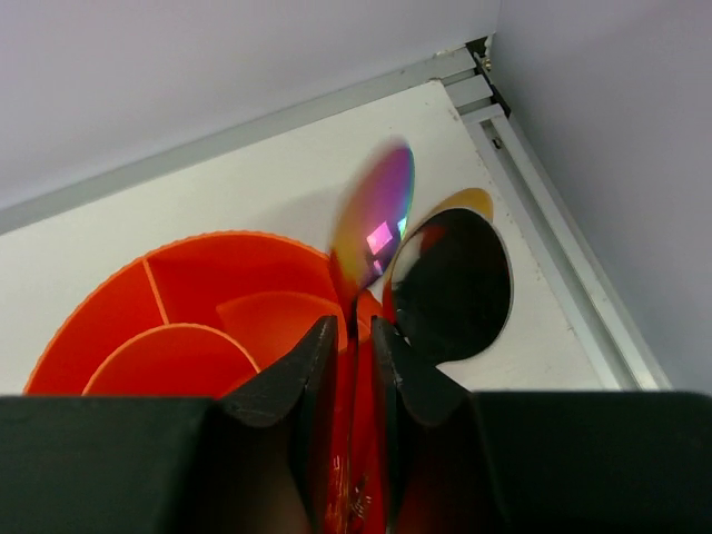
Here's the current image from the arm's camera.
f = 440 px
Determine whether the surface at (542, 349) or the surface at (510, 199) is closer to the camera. surface at (542, 349)
